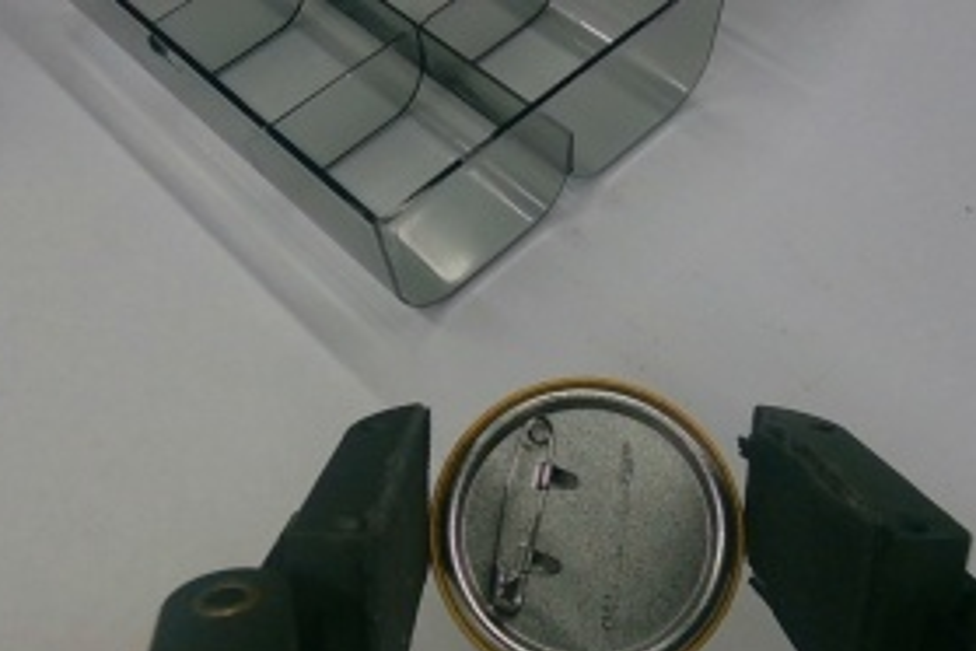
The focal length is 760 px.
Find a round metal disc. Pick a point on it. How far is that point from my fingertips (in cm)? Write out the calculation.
Where the fingertips would meet: at (580, 463), depth ≈ 11.2 cm
Round metal disc: at (585, 505), depth ≈ 9.8 cm
Forward = object depth - fingertip depth = 9.8 - 11.2 = -1.4 cm
Right of the fingertips ≈ 0.0 cm
Down from the fingertips ≈ 0.5 cm
Total distance = √(forward² + right² + down²) = √((-1.4)² + 0.0² + 0.5²) = 1.5 cm
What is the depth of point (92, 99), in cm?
24.6
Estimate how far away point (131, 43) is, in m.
0.227
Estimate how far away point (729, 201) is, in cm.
21.6
